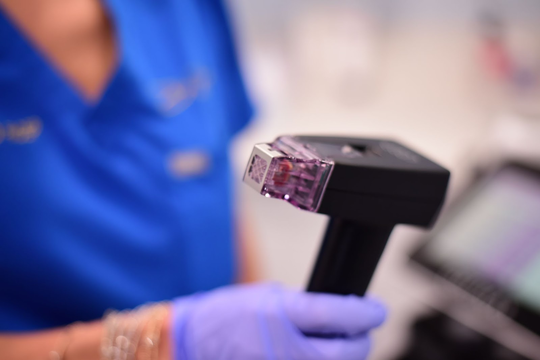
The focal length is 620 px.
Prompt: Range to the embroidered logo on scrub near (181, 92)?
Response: 66.4 cm

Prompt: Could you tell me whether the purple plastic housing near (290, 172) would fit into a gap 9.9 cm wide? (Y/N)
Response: Y

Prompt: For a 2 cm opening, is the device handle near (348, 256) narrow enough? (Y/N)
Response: N

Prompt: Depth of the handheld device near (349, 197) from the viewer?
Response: 35.7 cm

